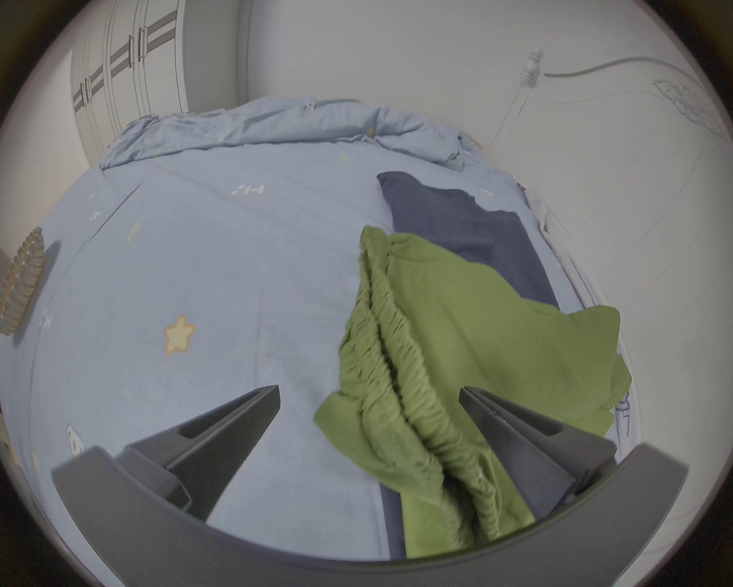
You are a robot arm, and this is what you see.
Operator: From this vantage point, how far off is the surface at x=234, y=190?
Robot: The surface at x=234, y=190 appears at a camera distance of 0.251 m.
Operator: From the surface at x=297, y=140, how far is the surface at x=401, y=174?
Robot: The surface at x=297, y=140 and the surface at x=401, y=174 sit about 0.300 m from each other.
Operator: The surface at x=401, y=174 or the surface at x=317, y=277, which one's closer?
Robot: Of the two, the surface at x=317, y=277 and the surface at x=401, y=174, the one nearest the camera is the surface at x=317, y=277.
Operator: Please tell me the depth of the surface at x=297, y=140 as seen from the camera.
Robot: The depth at the surface at x=297, y=140 is 0.391 m.
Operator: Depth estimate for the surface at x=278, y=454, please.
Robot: The distance between the lens and the surface at x=278, y=454 is 0.108 m.
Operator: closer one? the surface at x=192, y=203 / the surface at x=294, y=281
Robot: Between the surface at x=192, y=203 and the surface at x=294, y=281, the one that comes first in depth is the surface at x=294, y=281.
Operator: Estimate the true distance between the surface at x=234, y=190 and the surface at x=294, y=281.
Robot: The surface at x=294, y=281 lies at a distance from the surface at x=234, y=190 of about 0.210 m.
